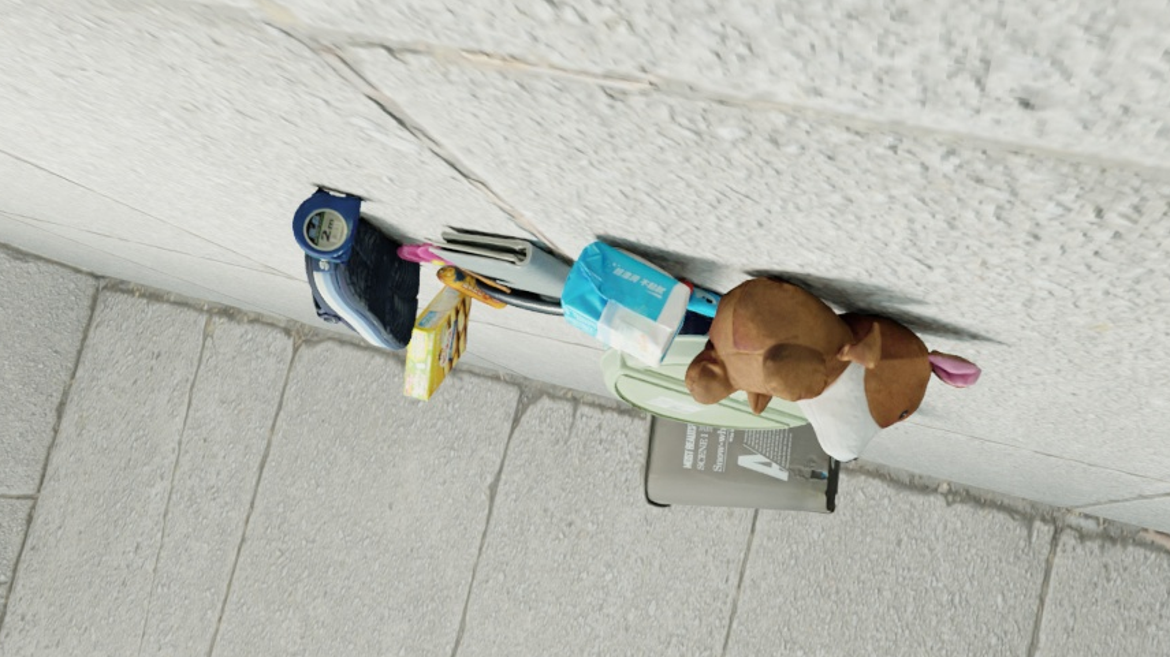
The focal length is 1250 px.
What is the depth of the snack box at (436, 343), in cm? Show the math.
Edges: (461, 294), (409, 397)
True size: about 12.9 cm
Size in the image = sqrt((461 - 409)^2 + (397 - 294)^2) = 115 px
Depth = focal length * true size / size in the image = 1250 * 12.9 / 115 = 140.2 cm
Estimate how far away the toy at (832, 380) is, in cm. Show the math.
Edges: (733, 287), (969, 386)
True size: about 19.0 cm
Size in the image = sqrt((969 - 733)^2 + (386 - 287)^2) = 256 px
Depth = focal length * true size / size in the image = 1250 * 19.0 / 256 = 92.8 cm
